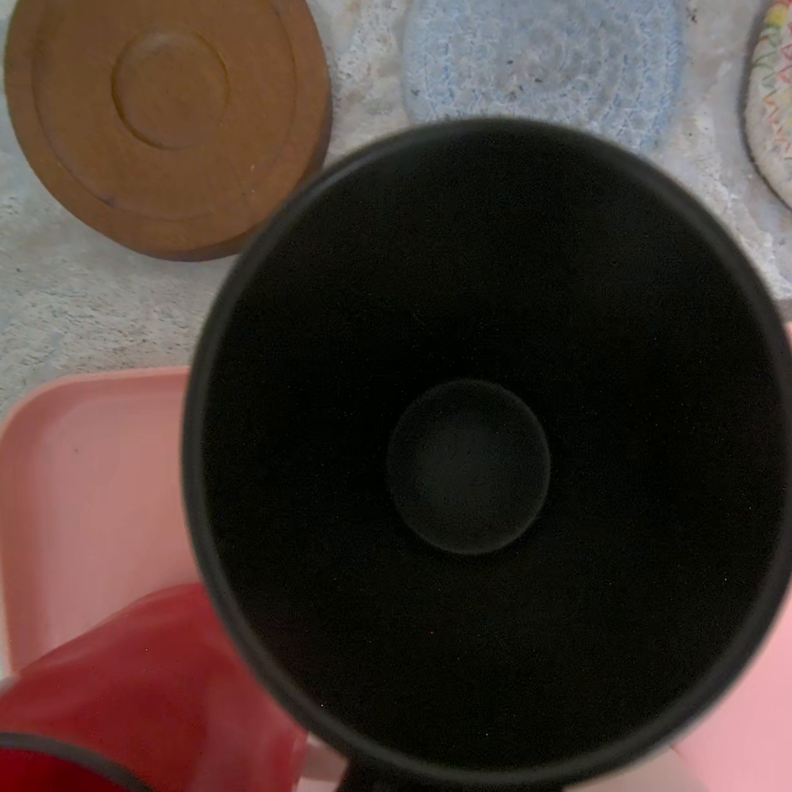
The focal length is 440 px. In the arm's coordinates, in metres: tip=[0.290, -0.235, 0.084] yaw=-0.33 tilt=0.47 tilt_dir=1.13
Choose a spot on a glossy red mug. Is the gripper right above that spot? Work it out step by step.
Glossy red mug: pixel (142, 707)
Spot straight below the gripper: (420, 562)
Offset right in the picture ≈ -0.062 m
Offset up in the picture ≈ -0.007 m
Picture right, in the arm's axes = (cos(yaw), sin(yaw)) = (cos(-0.33), sin(-0.33)) = (0.946, -0.324)
Picture up, in the arm's axes = (-sin(yaw), cos(yaw)) = (0.324, 0.946)
Move = offset right × picture right + offset up × picture up = -0.062 × (0.946, -0.324) + (-0.007) × (0.324, 0.946) = (-0.061, 0.013) m
New position = tip + move = (0.290, -0.235) + (-0.061, 0.013) = (0.229, -0.222) m
Distance to move = √((-0.061)² + 0.013²) = 0.062 m
Lined up (within 0.02 m)? 0.062 ≥ 0.02, so no
